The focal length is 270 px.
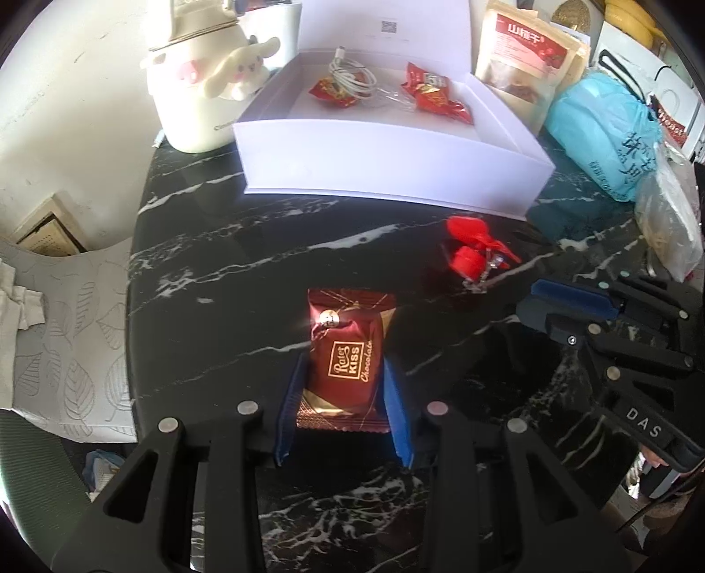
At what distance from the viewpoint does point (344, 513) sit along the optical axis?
0.090 metres

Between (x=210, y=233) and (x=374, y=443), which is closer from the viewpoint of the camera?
(x=374, y=443)

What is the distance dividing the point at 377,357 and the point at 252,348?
0.205 feet

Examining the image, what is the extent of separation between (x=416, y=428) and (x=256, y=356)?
0.087m

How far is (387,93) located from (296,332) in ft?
0.865

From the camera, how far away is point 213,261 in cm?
15.3

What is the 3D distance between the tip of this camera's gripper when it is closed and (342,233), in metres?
0.074

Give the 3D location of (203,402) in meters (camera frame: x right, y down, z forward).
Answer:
(-0.070, 0.060, 0.113)

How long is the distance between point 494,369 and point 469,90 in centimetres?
31.9

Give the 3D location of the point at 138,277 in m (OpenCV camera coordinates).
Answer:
(-0.139, -0.004, 0.146)

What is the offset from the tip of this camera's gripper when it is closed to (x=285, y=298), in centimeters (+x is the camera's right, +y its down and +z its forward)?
(-3.1, -2.7, 1.2)

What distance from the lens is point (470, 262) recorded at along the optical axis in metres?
0.135

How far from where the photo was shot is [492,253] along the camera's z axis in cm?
13.4

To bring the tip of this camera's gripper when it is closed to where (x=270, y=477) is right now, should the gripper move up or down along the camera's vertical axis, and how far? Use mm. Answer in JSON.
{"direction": "down", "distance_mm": 54}

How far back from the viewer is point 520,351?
130mm

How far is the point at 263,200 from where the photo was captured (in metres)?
0.178

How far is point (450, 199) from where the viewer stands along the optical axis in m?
0.176

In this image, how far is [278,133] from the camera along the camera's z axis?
0.139m

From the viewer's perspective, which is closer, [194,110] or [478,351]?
[478,351]

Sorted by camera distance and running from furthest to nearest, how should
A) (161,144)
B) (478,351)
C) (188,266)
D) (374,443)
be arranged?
1. (161,144)
2. (188,266)
3. (478,351)
4. (374,443)

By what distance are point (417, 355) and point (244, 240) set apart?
122mm

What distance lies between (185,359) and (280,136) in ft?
0.450

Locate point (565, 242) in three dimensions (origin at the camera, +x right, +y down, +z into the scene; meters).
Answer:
(0.194, -0.035, 0.175)

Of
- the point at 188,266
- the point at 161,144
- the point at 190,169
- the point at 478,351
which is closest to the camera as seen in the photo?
the point at 478,351

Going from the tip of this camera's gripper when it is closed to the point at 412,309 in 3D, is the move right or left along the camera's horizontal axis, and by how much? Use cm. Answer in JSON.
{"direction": "right", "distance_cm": 3.7}

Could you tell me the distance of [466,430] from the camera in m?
0.063

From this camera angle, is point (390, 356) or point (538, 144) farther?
point (538, 144)
